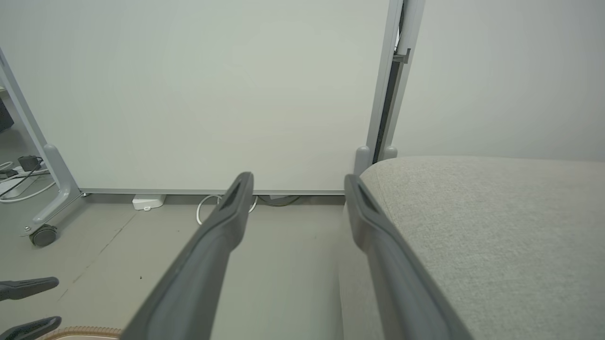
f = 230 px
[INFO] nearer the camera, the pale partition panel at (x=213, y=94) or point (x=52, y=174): the pale partition panel at (x=213, y=94)
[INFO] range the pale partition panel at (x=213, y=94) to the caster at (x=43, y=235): 26in
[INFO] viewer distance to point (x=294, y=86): 23in
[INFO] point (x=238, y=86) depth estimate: 23in
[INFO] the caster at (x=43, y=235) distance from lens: 25in
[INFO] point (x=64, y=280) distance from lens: 22in
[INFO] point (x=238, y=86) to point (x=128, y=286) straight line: 22in
